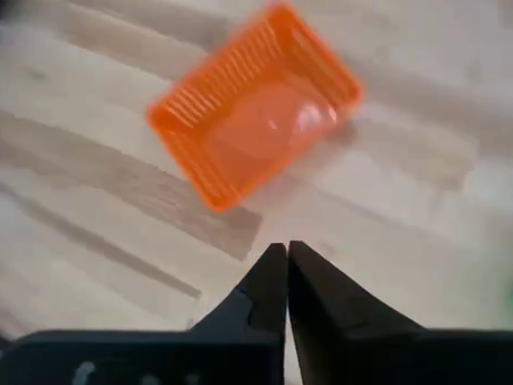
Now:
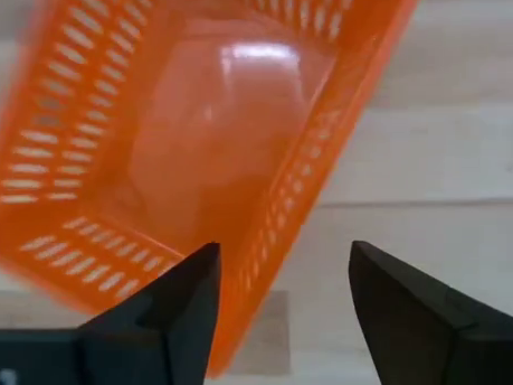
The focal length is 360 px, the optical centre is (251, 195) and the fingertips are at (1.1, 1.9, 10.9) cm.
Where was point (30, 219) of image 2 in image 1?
[173, 124]
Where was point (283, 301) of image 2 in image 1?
[258, 222]
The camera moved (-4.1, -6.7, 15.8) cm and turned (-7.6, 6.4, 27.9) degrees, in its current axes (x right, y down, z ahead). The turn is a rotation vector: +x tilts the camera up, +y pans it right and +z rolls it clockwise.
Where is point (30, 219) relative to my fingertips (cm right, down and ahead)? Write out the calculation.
Same point in image 1: (173, 124)
Lens distortion: small
With the camera's turn undone = (173, 124) rotated by (7.6, -6.4, -27.9) degrees = (90, 130)
Disparity in y = 130 - 219 = -89 px
Pixels from centre = 130 - 195 = -65 px
Depth = (focal length · move down - pixels from centre · move ahead) / disparity = (360 · (-6.7) - (-65) · 15.8) / (-89) = (-2412 - (-1027)) / (-89) = -1385 / (-89) = 15.6 cm
Right of the camera = (x - centre x) · depth / focal length = (30 - 251) · 15.6 / 360 = -9.6 cm
Down from the camera = (y - centre y) · depth / focal length = (219 - 195) · 15.6 / 360 = 1.0 cm
From the fingertips = (right, down, depth) - fingertips = (-9.6, 1.0, 15.6) - (1.1, 1.9, 10.9) = (-10.7, -0.9, 4.7) cm
Is that point where the fingertips would close? no
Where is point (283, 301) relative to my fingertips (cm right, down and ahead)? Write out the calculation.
Same point in image 1: (258, 222)
Lens distortion: small
With the camera's turn undone = (258, 222) rotated by (7.6, -6.4, -27.9) degrees = (220, 179)
Disparity in y = 179 - 301 = -122 px
Pixels from centre = 179 - 195 = -16 px
Depth = (focal length · move down - pixels from centre · move ahead) / disparity = (360 · (-6.7) - (-16) · 15.8) / (-122) = (-2412 - (-252.8)) / (-122) = -2159.2 / (-122) = 17.7 cm
Right of the camera = (x - centre x) · depth / focal length = (283 - 251) · 17.7 / 360 = 1.6 cm
Down from the camera = (y - centre y) · depth / focal length = (301 - 195) · 17.7 / 360 = 5.2 cm
From the fingertips = (right, down, depth) - fingertips = (1.6, 5.2, 17.7) - (1.1, 1.9, 10.9) = (0.5, 3.3, 6.8) cm
Is that point where the fingertips would close? no
